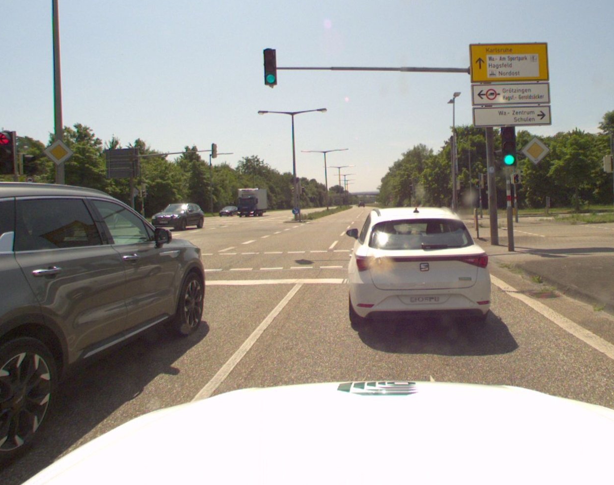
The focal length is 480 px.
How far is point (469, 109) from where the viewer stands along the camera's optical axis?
14532 millimetres

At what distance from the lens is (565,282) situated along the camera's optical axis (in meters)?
7.49

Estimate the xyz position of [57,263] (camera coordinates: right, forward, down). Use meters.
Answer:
(-1.71, 3.66, 0.13)

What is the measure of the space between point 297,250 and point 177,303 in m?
10.2

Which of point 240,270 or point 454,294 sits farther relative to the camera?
point 240,270

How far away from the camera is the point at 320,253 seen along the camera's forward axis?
48.4ft

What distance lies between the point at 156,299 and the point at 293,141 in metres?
35.1

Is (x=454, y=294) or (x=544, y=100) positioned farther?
(x=544, y=100)

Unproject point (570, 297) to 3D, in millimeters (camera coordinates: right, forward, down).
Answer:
(4022, 6895, 833)

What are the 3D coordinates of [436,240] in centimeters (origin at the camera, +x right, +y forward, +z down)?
(147, 521, -2)

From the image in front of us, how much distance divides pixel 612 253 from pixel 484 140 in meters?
48.9

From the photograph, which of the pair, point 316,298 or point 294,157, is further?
point 294,157

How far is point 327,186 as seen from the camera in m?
68.8

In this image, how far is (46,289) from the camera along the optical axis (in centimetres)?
350

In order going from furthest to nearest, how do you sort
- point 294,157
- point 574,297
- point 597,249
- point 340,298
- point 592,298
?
point 294,157 > point 597,249 > point 340,298 > point 574,297 > point 592,298

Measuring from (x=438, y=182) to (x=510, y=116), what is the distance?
155 ft

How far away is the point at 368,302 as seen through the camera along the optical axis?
5136 millimetres

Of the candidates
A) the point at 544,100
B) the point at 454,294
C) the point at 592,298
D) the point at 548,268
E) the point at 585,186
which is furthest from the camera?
the point at 585,186

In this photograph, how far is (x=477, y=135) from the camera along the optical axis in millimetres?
56345

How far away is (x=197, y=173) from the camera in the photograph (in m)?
75.1

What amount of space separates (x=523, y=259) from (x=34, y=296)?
1042cm

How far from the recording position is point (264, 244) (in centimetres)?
1843

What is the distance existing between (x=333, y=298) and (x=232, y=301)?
5.21 feet
